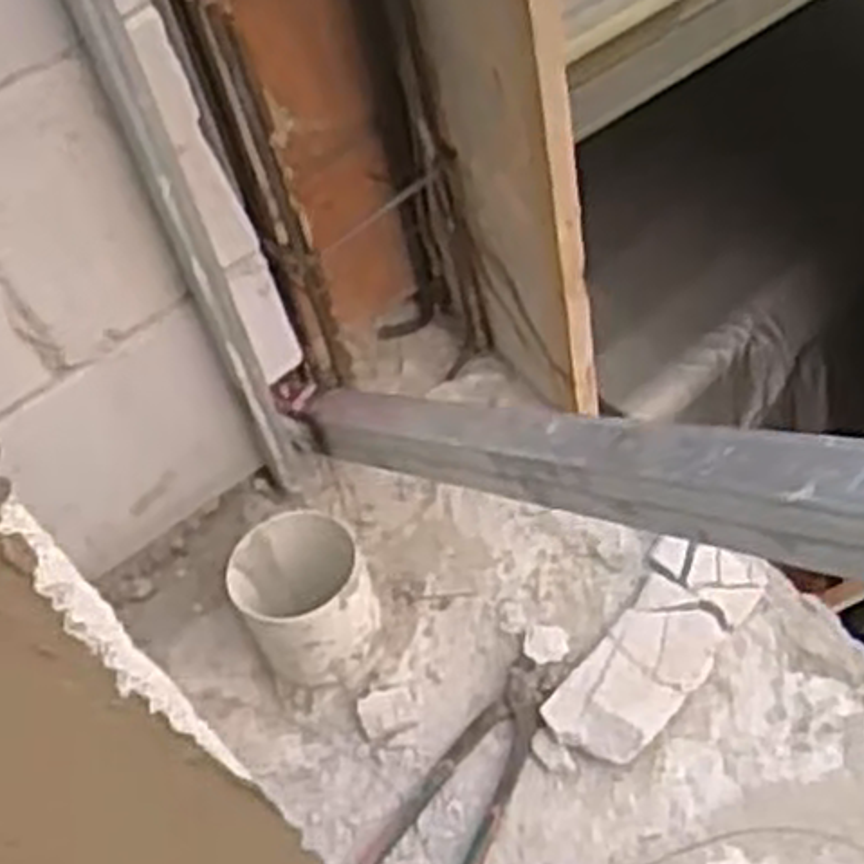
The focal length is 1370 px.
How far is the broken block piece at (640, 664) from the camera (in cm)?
98.3
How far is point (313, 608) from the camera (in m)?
0.940
